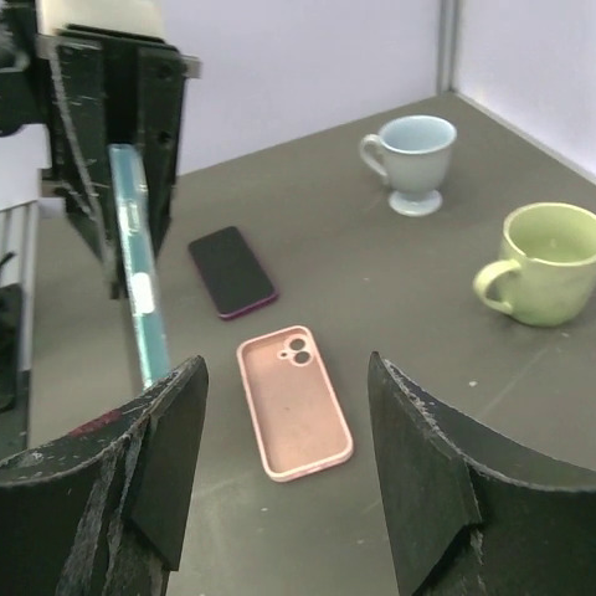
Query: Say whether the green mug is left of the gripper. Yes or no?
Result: no
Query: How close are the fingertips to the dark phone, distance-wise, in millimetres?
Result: 436 mm
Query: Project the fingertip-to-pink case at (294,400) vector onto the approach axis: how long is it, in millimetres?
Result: 138 mm
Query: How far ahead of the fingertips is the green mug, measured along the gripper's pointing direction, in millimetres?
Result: 203 mm
